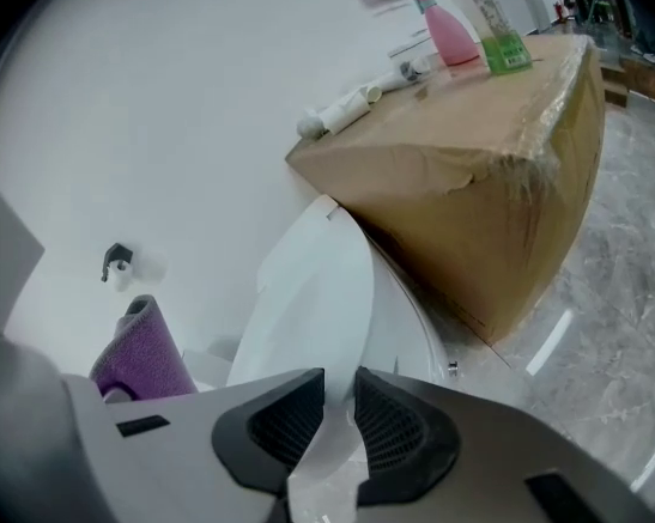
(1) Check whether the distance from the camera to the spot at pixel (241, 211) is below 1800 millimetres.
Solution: yes
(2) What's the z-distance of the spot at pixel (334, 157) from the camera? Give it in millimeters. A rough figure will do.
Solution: 290
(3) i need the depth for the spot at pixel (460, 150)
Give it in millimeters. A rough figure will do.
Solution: 94
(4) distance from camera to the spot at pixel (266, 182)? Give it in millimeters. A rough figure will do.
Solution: 724
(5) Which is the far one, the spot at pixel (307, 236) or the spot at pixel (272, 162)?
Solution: spot at pixel (272, 162)
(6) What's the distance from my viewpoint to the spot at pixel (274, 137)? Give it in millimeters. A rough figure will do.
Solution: 649
